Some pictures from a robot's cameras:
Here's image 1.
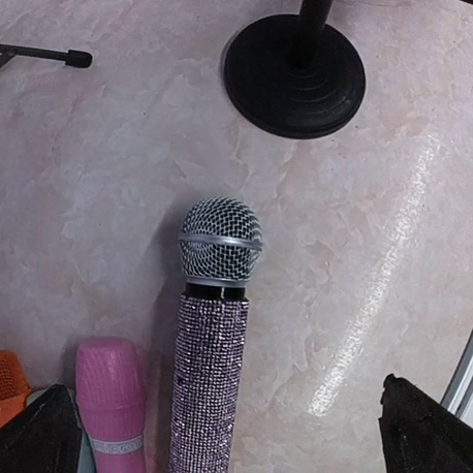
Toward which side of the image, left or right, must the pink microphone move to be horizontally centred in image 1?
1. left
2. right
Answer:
2
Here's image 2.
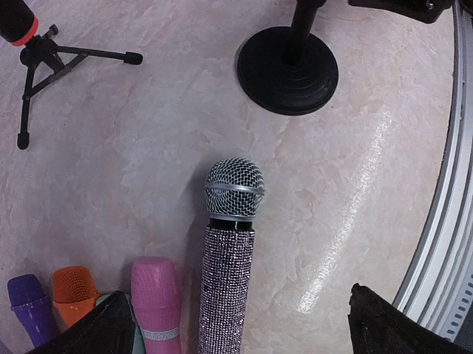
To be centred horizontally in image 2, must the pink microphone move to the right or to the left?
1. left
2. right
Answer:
2
